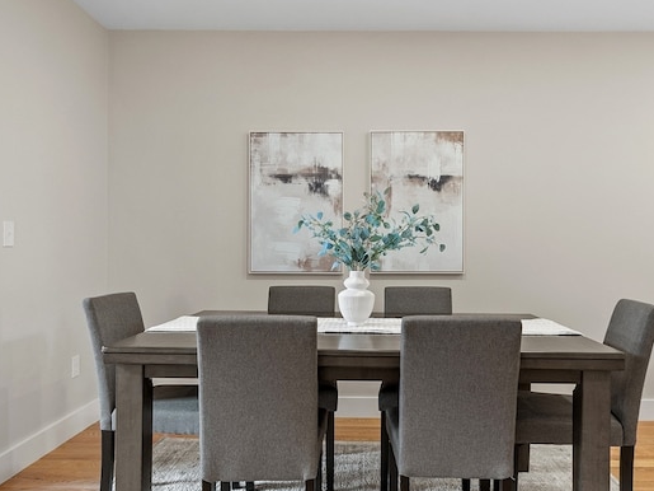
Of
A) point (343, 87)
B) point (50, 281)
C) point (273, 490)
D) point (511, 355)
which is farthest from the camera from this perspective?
point (343, 87)

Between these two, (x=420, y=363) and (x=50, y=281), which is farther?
(x=50, y=281)

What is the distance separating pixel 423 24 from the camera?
4.06m

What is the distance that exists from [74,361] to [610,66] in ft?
12.5

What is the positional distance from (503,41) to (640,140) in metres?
1.10

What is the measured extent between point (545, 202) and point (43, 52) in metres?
3.09

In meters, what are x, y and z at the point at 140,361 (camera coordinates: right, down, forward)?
(-0.65, 0.40, 2.28)

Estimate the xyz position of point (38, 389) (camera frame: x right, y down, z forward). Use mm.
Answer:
(-1500, 751, 3448)

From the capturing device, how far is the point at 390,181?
4.18 m

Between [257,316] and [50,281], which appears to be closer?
[257,316]

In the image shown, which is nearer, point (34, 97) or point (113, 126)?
point (34, 97)

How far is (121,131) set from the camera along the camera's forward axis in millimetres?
4326

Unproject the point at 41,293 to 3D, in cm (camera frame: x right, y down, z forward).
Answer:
(-150, 25, 347)

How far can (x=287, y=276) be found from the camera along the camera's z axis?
424cm

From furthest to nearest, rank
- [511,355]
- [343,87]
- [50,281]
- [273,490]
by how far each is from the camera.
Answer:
[343,87] > [50,281] > [273,490] > [511,355]

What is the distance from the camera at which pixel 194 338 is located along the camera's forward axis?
2.50m

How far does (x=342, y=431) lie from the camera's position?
3.90 m

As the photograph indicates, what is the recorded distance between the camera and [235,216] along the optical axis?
4.27 metres

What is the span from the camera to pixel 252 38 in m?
4.26

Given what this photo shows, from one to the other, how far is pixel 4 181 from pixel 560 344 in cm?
259

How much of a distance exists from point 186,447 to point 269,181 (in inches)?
66.9

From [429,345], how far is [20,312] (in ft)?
7.19

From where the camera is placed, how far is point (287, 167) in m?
4.23
